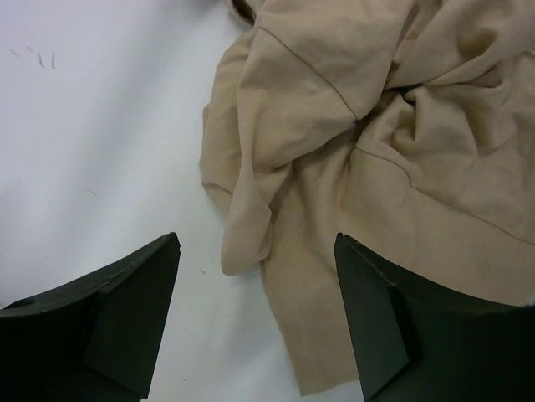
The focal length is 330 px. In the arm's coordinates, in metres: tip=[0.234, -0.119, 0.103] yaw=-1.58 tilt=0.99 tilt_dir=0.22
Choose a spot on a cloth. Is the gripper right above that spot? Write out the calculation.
Cloth: pixel (374, 121)
Spot straight below the gripper: (302, 236)
Error right in the picture ≈ 0.052 m
Error up in the picture ≈ 0.069 m
Picture right, in the arm's axes = (cos(yaw), sin(yaw)) = (cos(-1.58), sin(-1.58)) = (-0.009, -1.000)
Picture up, in the arm's axes = (-sin(yaw), cos(yaw)) = (1.000, -0.009)
Move = error right * picture right + error up * picture up = 0.052 * (-0.009, -1.000) + 0.069 * (1.000, -0.009) = (0.069, -0.053) m
New position = tip + move = (0.234, -0.119) + (0.069, -0.053) = (0.303, -0.172) m
Length of the move = sqrt(0.069^2 + (-0.053)^2) = 0.087 m
Lined up (within 0.02 m)? 0.087 >= 0.02, so no
